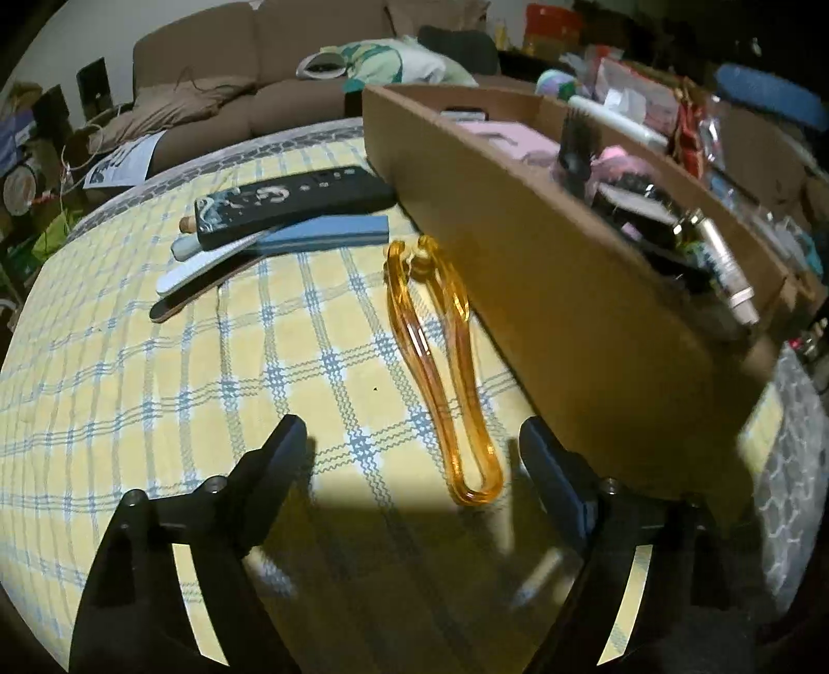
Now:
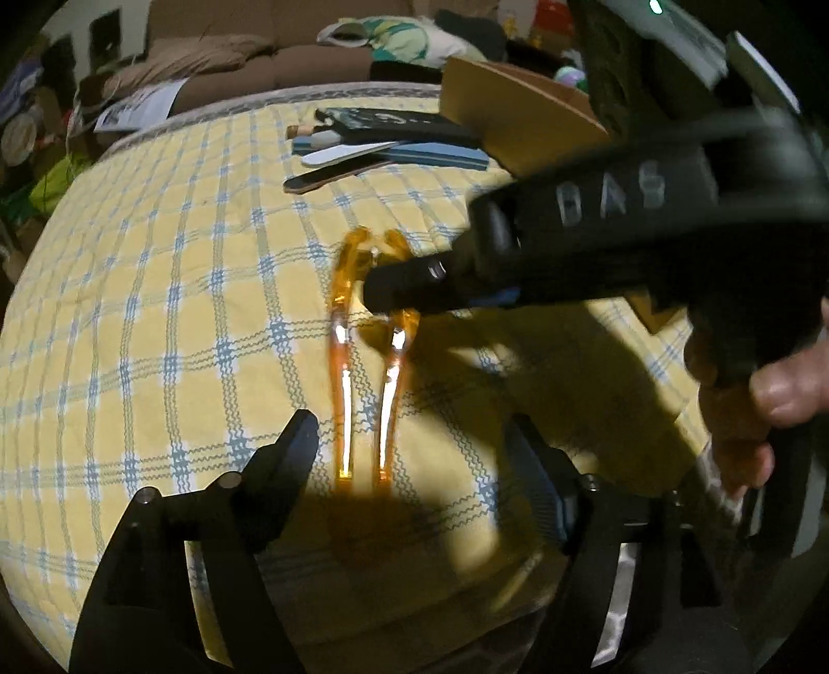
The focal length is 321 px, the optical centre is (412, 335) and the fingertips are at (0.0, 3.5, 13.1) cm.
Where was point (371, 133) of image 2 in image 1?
[228, 232]
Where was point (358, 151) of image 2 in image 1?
[221, 254]
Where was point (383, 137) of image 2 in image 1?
[246, 231]
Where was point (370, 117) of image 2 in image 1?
[246, 200]
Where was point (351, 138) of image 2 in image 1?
[208, 243]
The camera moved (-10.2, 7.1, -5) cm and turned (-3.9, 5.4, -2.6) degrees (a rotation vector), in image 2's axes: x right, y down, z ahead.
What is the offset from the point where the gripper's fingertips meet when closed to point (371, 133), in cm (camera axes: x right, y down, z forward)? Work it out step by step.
Same point in image 1: (228, 232)
Lens distortion: too large to triangulate
Estimated depth ~ 21.2 cm
Right of the camera ~ -3.2 cm
Down from the camera ~ -15.7 cm
Offset = (right, down, depth) - fingertips = (-3.2, -15.7, 21.2) - (0.0, 3.5, 13.1) = (-3.2, -19.2, 8.1) cm
Is that point where the fingertips would close? no
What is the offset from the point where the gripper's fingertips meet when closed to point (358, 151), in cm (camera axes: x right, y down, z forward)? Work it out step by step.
Same point in image 1: (221, 254)
Lens distortion: too large to triangulate
Estimated depth ~ 20.9 cm
Right of the camera ~ -4.0 cm
Down from the camera ~ -13.8 cm
Offset = (right, down, depth) - fingertips = (-4.0, -13.8, 20.9) - (0.0, 3.5, 13.1) = (-4.0, -17.3, 7.8) cm
Is that point where the fingertips would close? no
